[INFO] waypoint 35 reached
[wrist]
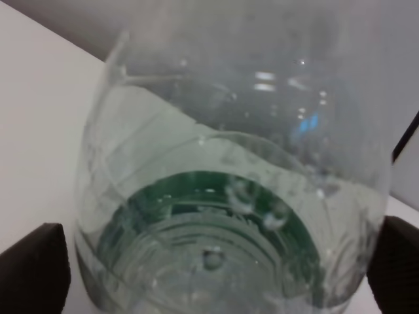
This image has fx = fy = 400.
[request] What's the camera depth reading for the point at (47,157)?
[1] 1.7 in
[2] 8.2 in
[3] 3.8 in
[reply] [2] 8.2 in
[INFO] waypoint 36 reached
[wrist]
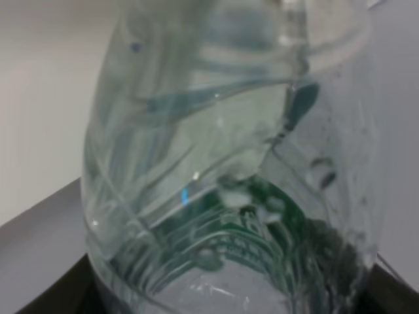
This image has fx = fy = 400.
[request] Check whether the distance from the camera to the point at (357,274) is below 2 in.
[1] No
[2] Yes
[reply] [1] No
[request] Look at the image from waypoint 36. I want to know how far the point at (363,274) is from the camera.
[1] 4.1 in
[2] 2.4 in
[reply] [1] 4.1 in
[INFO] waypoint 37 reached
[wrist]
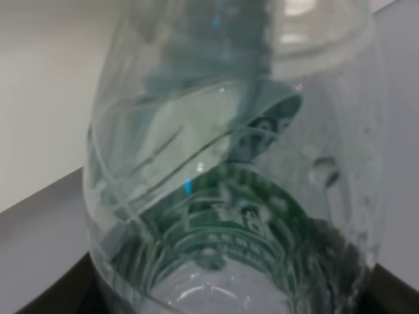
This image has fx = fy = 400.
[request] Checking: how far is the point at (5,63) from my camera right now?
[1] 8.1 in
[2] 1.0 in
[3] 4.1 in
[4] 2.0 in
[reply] [1] 8.1 in
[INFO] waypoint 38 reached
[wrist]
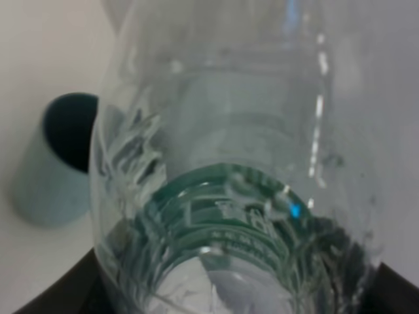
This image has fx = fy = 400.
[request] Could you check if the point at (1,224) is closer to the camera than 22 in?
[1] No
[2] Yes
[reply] [2] Yes
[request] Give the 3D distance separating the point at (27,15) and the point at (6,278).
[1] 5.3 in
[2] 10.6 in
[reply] [2] 10.6 in
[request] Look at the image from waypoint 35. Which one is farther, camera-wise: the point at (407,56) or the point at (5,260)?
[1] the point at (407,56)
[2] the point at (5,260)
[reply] [1] the point at (407,56)
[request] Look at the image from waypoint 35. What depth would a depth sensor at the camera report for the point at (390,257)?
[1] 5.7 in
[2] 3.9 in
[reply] [2] 3.9 in
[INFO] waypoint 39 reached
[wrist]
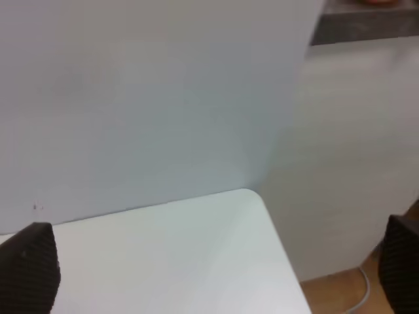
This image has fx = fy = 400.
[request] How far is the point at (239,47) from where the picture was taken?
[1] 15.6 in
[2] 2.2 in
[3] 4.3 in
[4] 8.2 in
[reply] [1] 15.6 in
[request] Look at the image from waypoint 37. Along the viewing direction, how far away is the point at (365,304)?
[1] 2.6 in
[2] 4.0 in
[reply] [2] 4.0 in
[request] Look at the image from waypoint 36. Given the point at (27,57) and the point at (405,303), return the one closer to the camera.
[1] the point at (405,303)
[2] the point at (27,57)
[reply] [1] the point at (405,303)
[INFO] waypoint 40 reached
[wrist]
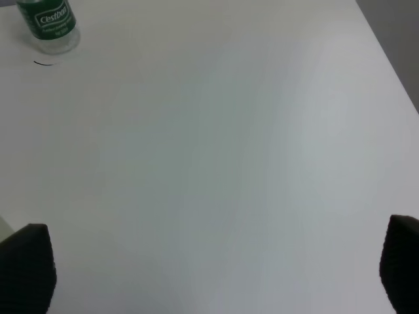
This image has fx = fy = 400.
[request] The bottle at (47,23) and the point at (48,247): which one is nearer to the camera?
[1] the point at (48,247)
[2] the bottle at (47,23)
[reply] [1] the point at (48,247)
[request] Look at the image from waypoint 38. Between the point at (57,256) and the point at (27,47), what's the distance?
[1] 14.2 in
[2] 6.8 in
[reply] [1] 14.2 in
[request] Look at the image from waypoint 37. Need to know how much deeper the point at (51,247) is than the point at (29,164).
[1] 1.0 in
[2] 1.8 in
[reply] [2] 1.8 in
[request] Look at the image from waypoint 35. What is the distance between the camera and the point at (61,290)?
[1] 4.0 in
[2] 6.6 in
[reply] [1] 4.0 in
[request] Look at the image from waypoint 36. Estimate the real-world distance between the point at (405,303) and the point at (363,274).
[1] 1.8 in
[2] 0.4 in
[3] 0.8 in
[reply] [3] 0.8 in
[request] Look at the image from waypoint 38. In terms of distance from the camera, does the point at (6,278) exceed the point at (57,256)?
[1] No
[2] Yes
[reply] [2] Yes
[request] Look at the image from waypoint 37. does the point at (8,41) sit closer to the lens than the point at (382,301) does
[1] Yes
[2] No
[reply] [2] No
